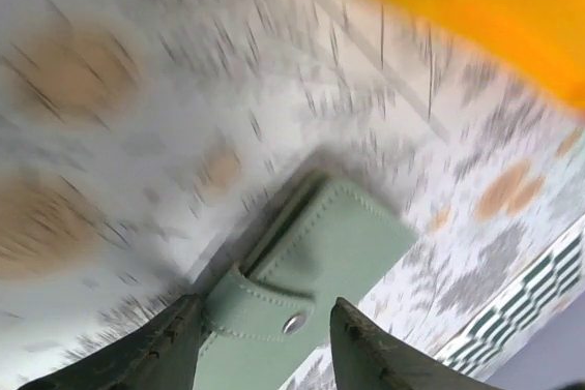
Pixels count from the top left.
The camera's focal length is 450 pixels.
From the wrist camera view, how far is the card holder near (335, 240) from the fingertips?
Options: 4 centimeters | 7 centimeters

4 centimeters

